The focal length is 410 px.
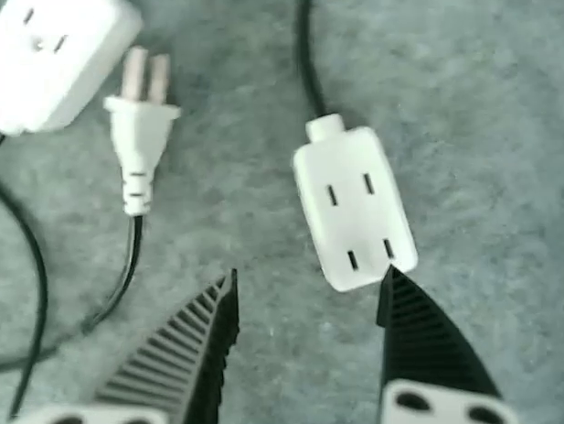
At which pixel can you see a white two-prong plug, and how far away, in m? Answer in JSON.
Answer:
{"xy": [142, 128], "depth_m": 0.131}

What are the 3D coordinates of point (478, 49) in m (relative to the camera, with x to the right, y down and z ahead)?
(0.068, -0.056, 0.144)

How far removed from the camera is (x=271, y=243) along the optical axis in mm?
155

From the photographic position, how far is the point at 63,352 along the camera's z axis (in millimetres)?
162

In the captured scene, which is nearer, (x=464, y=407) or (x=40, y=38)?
(x=464, y=407)

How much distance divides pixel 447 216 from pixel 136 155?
112 millimetres

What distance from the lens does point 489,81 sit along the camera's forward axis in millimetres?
145

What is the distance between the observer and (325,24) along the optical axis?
0.469 feet

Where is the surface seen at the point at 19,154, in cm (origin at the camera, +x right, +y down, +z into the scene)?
(-9.6, -2.1, 15.1)

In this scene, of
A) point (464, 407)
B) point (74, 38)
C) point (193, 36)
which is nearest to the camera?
point (464, 407)

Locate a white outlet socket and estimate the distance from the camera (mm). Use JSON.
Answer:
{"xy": [354, 206], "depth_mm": 129}

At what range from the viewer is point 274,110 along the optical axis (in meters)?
0.148

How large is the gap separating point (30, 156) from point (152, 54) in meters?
0.058

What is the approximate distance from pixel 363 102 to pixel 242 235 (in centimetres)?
6.5

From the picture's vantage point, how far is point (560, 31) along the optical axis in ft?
0.467

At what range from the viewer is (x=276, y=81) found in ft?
0.479

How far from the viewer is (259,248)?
155mm

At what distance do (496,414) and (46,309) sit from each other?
0.156 meters

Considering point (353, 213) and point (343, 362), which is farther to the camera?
point (343, 362)
